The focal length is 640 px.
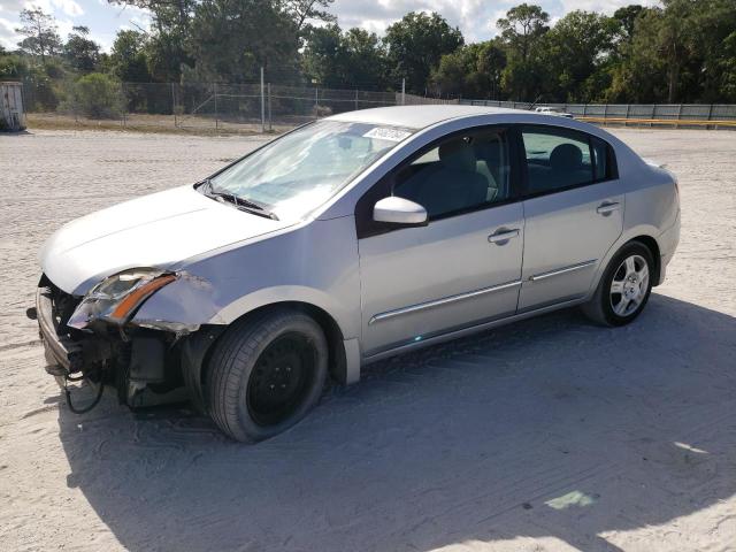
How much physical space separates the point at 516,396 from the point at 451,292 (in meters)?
0.77

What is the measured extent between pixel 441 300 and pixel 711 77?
180 feet

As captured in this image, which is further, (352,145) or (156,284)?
(352,145)

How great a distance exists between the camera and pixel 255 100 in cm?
3108

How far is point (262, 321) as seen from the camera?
3.22 meters

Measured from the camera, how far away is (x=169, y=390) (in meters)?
3.25

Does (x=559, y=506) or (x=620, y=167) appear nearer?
(x=559, y=506)

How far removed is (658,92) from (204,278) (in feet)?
193

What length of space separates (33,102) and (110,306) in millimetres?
33203

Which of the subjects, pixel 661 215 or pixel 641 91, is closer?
pixel 661 215

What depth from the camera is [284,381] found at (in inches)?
136

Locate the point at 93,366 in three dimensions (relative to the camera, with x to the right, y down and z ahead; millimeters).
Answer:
(-1361, 448, 3180)

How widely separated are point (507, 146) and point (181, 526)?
3.00m

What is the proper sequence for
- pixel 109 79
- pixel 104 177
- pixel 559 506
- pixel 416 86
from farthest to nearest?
pixel 416 86
pixel 109 79
pixel 104 177
pixel 559 506

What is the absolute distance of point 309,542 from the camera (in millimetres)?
2684

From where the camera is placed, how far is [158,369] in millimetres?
3109

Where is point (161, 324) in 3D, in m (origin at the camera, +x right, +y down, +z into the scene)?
(-0.96, 0.23, 2.99)

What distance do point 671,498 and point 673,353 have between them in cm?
188

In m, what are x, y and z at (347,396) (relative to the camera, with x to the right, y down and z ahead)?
(-0.12, 0.74, 3.93)

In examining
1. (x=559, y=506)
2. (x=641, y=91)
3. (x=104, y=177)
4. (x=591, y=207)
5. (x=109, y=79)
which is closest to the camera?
(x=559, y=506)

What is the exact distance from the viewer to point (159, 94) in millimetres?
31156

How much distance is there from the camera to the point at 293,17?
157ft

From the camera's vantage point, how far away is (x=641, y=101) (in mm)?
54438
